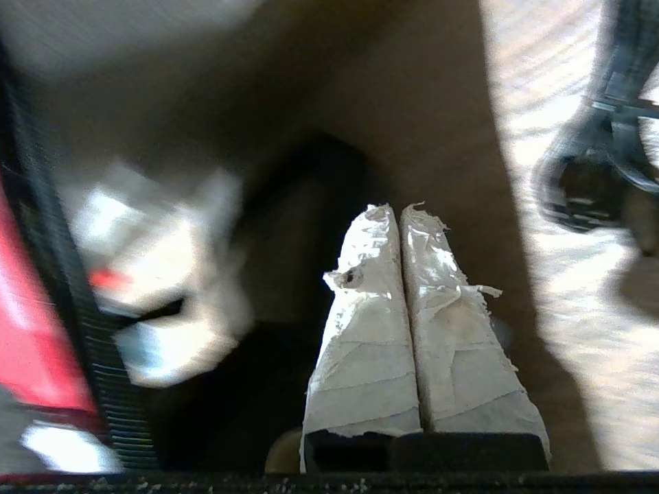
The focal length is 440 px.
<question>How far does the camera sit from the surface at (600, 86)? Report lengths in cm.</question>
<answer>16</answer>
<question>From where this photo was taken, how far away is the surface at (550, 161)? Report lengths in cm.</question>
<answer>18</answer>
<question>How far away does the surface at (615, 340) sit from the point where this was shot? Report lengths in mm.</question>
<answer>170</answer>
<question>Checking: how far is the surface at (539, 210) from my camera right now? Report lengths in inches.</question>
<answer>7</answer>
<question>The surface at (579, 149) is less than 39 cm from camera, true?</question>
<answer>Yes.</answer>
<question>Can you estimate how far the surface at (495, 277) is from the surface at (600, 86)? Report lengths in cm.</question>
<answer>9</answer>
